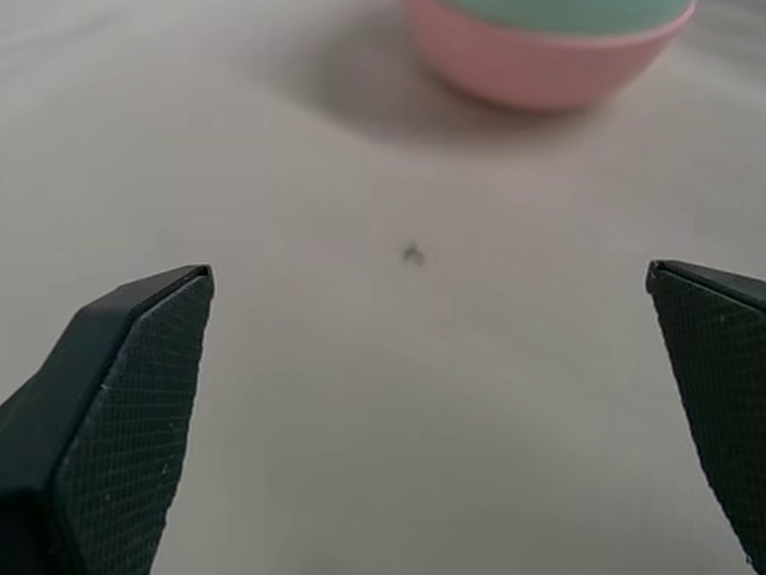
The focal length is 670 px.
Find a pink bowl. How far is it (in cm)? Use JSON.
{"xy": [523, 69], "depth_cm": 26.3}
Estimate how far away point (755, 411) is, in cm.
7.6
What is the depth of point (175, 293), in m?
0.086
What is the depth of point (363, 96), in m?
0.301
